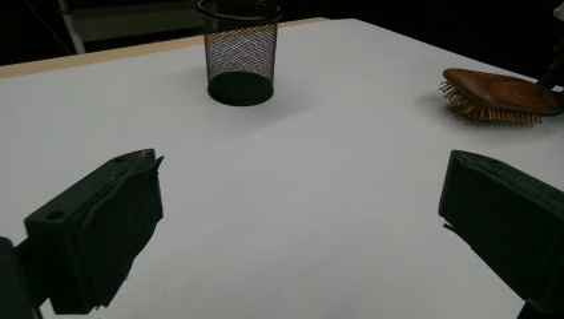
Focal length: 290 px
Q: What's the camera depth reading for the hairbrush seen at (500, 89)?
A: about 328 millimeters
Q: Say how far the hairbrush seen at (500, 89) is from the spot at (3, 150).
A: about 504 millimeters
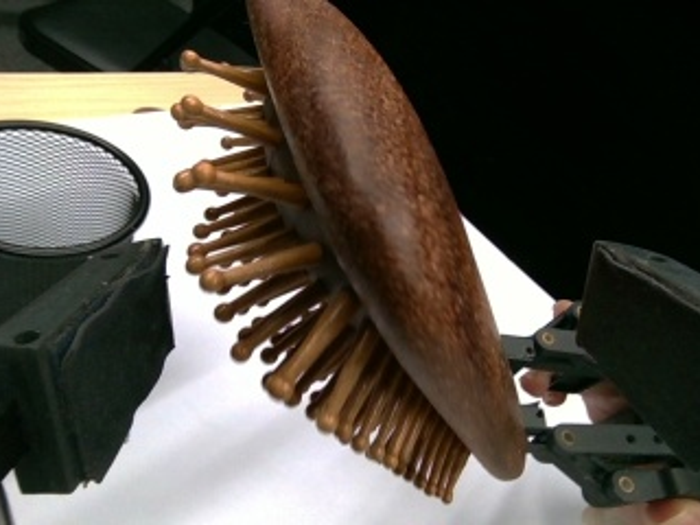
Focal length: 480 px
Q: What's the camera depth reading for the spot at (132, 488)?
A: about 231 millimeters
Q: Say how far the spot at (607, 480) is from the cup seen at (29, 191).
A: about 286 millimeters
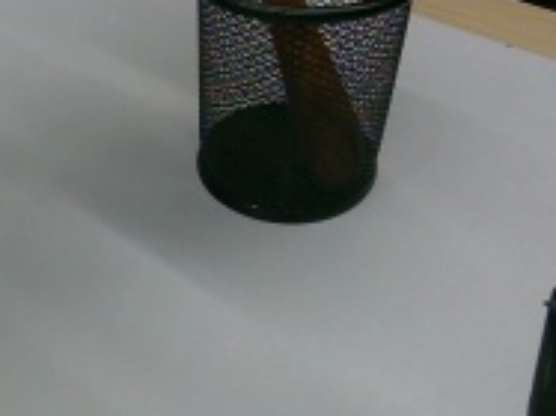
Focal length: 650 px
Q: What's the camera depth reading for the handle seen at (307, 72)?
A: about 241 millimeters
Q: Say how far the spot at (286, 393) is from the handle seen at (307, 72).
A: about 113 millimeters
